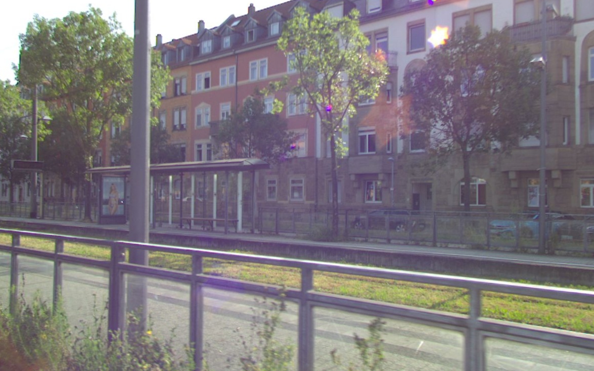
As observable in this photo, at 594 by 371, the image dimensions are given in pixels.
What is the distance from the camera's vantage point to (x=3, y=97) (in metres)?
29.4

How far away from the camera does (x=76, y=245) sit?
15.8 metres

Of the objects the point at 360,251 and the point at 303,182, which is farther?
the point at 303,182

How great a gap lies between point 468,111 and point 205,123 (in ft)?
91.8

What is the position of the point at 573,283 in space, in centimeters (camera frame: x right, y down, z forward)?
(512, 178, 1001)

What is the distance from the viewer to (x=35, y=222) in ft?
82.2

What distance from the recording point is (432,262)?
11.5 meters

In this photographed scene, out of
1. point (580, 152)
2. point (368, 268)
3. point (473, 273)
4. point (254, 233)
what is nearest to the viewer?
point (473, 273)

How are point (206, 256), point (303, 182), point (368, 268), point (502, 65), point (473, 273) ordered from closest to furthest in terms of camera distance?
point (473, 273) < point (368, 268) < point (206, 256) < point (502, 65) < point (303, 182)

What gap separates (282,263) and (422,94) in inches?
730

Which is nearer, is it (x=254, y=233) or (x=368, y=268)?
(x=368, y=268)

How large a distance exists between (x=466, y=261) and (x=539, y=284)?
1.53 metres

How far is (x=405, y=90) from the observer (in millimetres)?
25534

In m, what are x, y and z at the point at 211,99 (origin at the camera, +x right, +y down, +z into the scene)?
(-8.41, -8.17, 48.41)

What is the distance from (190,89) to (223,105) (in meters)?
5.12

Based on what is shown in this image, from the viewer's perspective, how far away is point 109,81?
22.8m

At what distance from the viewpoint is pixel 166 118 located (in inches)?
2060

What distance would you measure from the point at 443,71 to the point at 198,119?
3106 cm

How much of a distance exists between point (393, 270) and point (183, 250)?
652 cm

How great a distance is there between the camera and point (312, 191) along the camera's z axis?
41.2m

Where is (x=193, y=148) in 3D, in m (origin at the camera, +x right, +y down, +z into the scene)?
(-10.44, -3.60, 49.75)

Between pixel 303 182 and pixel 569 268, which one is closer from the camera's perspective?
pixel 569 268

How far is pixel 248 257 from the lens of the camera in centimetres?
1335
